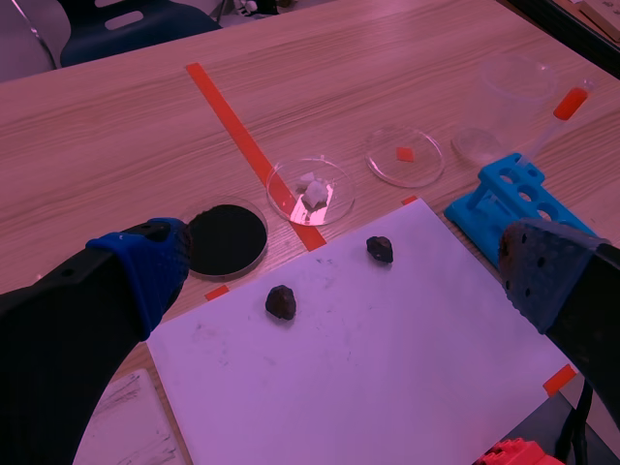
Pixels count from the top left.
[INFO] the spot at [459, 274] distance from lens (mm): 360
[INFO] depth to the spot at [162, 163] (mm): 410
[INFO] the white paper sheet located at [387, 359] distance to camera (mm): 312
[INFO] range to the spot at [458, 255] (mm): 372
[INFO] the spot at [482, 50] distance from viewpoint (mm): 574
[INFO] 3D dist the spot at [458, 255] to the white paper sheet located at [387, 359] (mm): 130
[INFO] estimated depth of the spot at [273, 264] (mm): 353
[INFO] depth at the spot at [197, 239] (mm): 358
